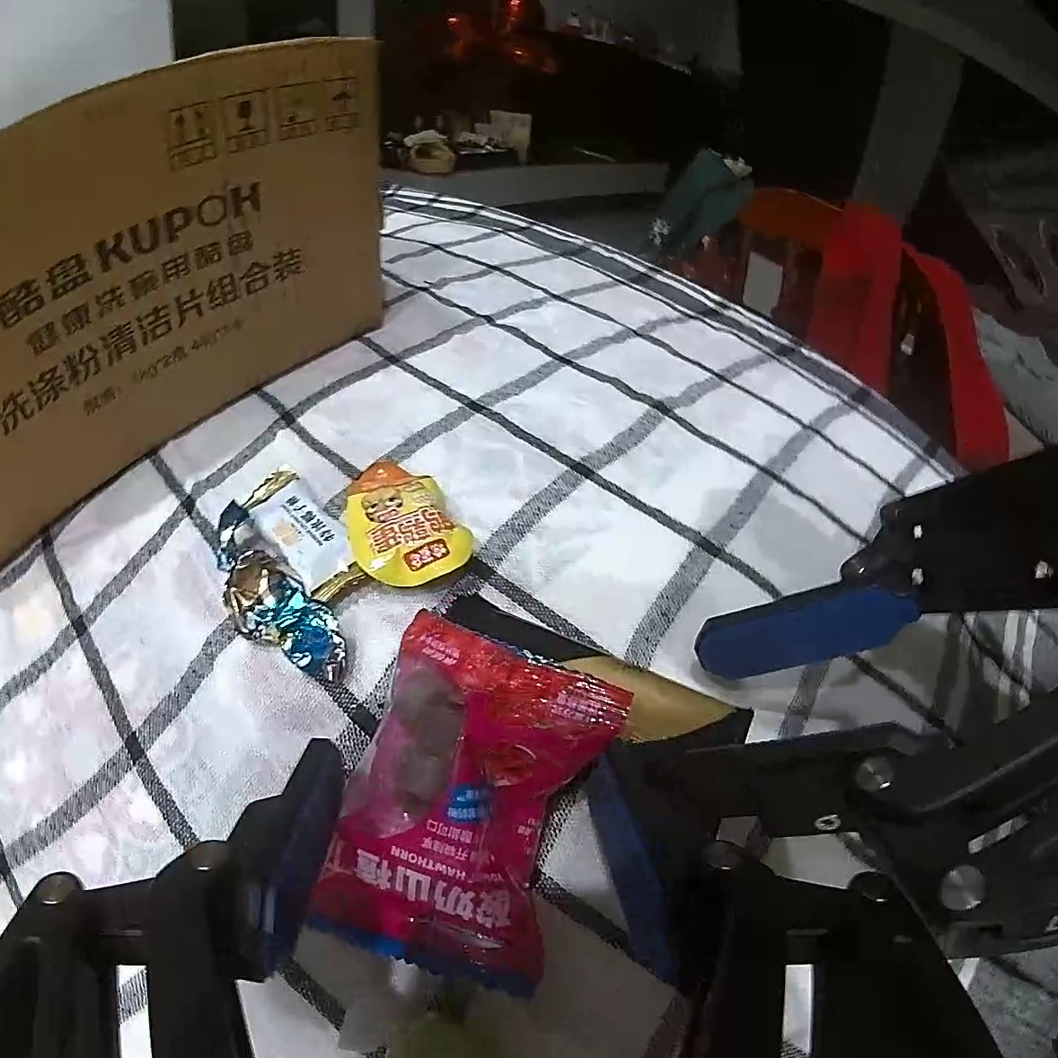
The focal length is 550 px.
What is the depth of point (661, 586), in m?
0.167
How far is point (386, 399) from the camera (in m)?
0.215
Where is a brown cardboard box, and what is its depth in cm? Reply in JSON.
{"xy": [93, 277], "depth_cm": 12.5}
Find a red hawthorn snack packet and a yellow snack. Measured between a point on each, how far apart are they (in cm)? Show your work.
Red hawthorn snack packet: at (427, 868), depth ≈ 10.4 cm
Yellow snack: at (403, 536), depth ≈ 15.3 cm
Difference in the image plane ≈ 7.4 cm
Depth difference = 15.3 - 10.4 = 4.9 cm
Distance = √(difference in the image plane² + depth difference²) = √(7.4² + 4.9²) = 8.9 cm
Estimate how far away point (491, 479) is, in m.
0.190
